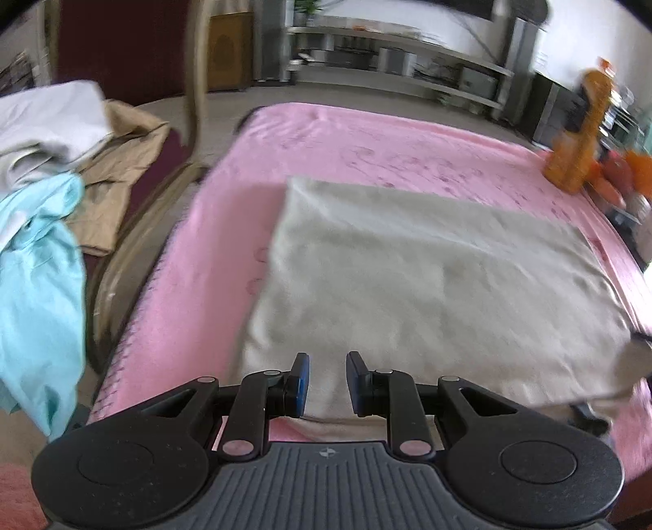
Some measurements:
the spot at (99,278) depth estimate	19.7 cm.
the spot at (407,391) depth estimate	8.6 cm.
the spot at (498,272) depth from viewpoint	24.4 cm.
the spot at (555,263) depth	26.9 cm.
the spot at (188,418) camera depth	6.7 cm.
